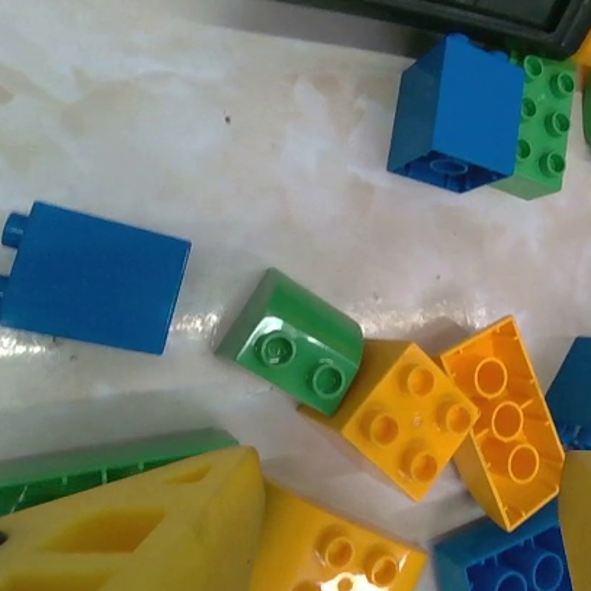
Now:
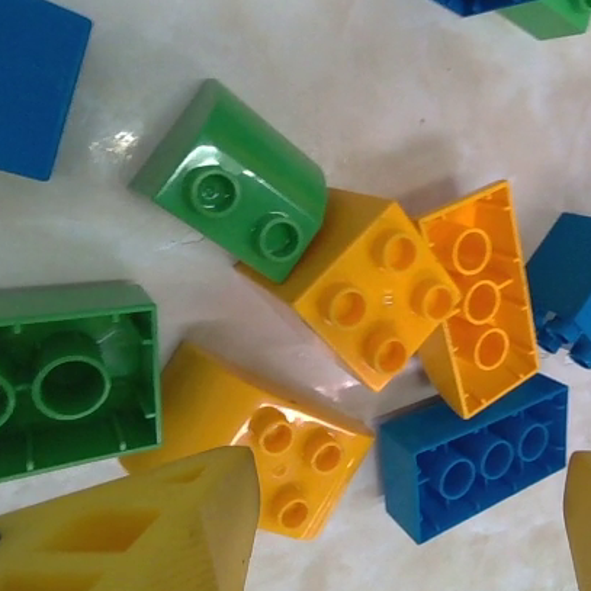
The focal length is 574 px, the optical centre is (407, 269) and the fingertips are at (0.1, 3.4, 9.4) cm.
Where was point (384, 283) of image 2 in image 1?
[412, 407]
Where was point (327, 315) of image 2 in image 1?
[368, 437]
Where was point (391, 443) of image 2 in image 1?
[445, 562]
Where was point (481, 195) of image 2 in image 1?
[491, 329]
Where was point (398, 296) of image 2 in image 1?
[425, 417]
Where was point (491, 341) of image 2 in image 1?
[522, 456]
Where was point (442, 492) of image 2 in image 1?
out of view
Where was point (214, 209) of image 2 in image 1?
[277, 363]
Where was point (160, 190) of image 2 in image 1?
[239, 353]
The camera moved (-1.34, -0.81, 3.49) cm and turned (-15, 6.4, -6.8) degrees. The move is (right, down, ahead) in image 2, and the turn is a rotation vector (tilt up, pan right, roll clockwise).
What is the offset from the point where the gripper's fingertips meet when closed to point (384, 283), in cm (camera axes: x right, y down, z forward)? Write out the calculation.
In image 1: (412, 407)
Lens distortion: small
Without the rotation = (412, 407) rotated by (15, -6.4, 6.8) degrees = (341, 251)
Shift in x = 341 - 384 = -43 px
Pixels from centre = 341 - 407 = -66 px
Depth = (focal length * move right - pixels from centre * move ahead) / shift = (574 * (-1.34) - (-66) * 3.49) / (-43) = (-769.16 - (-230.34)) / (-43) = -538.82 / (-43) = 12.5 cm
Right of the camera = (x - centre x) * depth / focal length = (384 - 407) * 12.5 / 574 = -0.5 cm
Down from the camera = (y - centre y) * depth / focal length = (283 - 269) * 12.5 / 574 = 0.3 cm
From the fingertips = (right, down, depth) - fingertips = (-0.5, 0.3, 12.5) - (0.1, 3.4, 9.4) = (-0.6, -3.1, 3.1) cm
Would closing now pinch that exact spot? no
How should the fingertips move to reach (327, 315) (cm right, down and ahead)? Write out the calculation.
In image 1: (368, 437)
Lens distortion: small
Without the rotation = (368, 437) rotated by (15, -6.4, 6.8) degrees = (295, 274)
Shift in y = 274 - 315 = -41 px
Pixels from centre = 274 - 269 = 5 px
Depth = (focal length * move down - pixels from centre * move ahead) / shift = (574 * (-0.81) - 5 * 3.49) / (-41) = (-464.94 - 17.45) / (-41) = -482.39 / (-41) = 11.8 cm
Right of the camera = (x - centre x) * depth / focal length = (327 - 407) * 11.8 / 574 = -1.6 cm
Down from the camera = (y - centre y) * depth / focal length = (315 - 269) * 11.8 / 574 = 0.9 cm
From the fingertips = (right, down, depth) - fingertips = (-1.6, 0.9, 11.8) - (0.1, 3.4, 9.4) = (-1.7, -2.5, 2.4) cm
Would closing now pinch that exact spot? no
